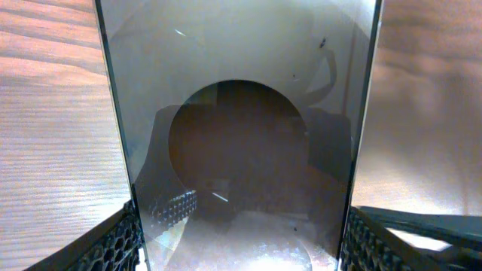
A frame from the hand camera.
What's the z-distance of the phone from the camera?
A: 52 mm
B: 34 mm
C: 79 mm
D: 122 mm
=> C
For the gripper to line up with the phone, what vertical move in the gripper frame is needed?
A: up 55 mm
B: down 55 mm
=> A
